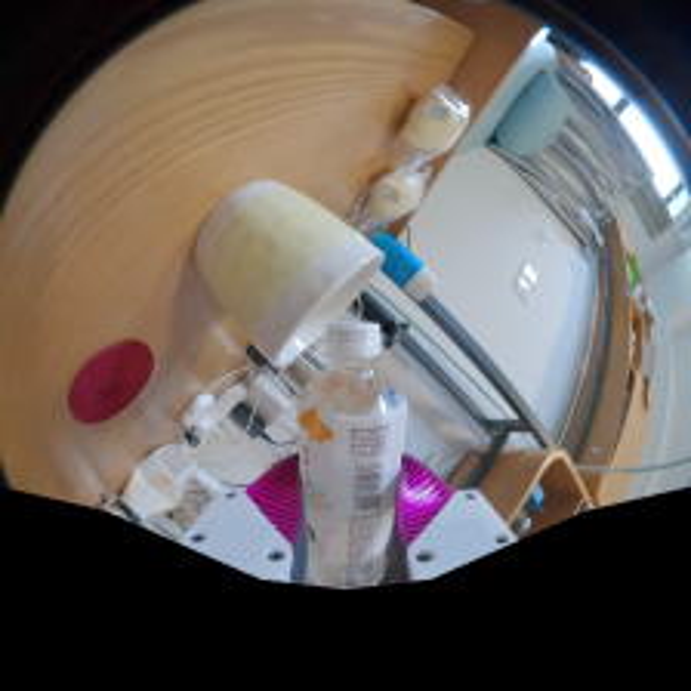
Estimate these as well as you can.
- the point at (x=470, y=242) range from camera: 77.1 centimetres.
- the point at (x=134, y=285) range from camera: 10.6 centimetres.
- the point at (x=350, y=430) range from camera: 9.8 centimetres.
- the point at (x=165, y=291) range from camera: 13.4 centimetres.
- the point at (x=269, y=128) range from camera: 9.9 centimetres.
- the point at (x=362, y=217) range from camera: 28.8 centimetres.
